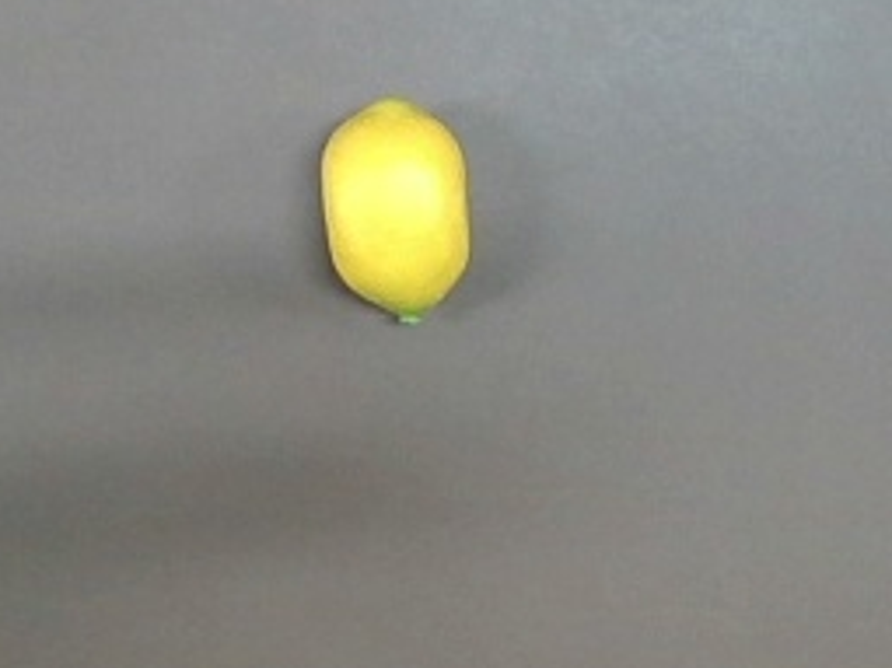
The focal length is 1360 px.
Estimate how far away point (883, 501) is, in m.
0.60
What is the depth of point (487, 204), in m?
0.58
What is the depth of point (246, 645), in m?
0.61
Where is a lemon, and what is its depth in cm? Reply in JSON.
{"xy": [397, 222], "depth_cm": 53.2}
